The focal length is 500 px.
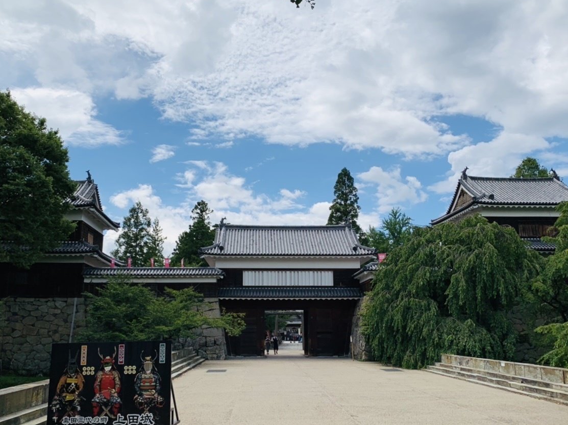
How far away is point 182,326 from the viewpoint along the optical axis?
1970 cm

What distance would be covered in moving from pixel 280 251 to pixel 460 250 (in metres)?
11.6

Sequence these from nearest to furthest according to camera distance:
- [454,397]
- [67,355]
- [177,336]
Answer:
[67,355], [454,397], [177,336]

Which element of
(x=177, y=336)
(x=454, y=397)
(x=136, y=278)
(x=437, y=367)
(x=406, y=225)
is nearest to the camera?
(x=454, y=397)

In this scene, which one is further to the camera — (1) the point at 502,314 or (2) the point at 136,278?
(2) the point at 136,278

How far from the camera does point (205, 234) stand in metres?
44.5

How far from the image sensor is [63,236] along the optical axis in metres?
20.4

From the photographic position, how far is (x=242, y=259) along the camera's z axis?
86.9 feet

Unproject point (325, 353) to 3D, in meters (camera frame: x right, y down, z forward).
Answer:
(2.18, 7.41, 26.42)

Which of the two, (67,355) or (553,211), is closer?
(67,355)

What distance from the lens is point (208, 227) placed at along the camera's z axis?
151 feet

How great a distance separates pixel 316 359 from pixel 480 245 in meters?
10.5

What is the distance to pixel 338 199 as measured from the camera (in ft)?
149

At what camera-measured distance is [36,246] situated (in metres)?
18.8

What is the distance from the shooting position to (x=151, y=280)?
24.3m

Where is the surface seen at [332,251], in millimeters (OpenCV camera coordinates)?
(2689, 2153, 27780)

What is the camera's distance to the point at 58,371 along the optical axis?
679 centimetres

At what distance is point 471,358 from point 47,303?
18.2m

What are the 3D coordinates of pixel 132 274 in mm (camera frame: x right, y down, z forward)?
(-7038, 2894, 23323)

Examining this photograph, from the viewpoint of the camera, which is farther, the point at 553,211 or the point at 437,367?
the point at 553,211

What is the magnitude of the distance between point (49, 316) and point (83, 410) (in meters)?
18.0

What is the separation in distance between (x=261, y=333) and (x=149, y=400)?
19852mm

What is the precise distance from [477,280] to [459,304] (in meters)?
1.01
